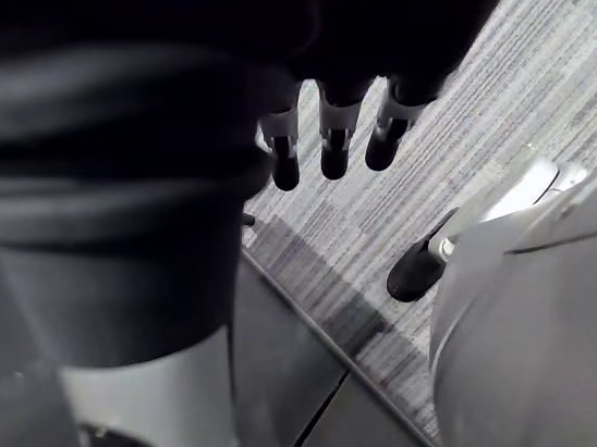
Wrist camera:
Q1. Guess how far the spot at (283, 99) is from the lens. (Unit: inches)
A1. 2.6 inches.

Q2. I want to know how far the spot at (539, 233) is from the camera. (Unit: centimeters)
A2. 12.9 centimeters.

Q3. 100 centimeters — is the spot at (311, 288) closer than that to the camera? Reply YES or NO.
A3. YES.

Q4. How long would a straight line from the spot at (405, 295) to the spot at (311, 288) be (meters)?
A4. 0.186 meters.

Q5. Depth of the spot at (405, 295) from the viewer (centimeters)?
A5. 58.1 centimeters.

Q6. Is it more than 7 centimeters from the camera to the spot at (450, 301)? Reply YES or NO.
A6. YES.

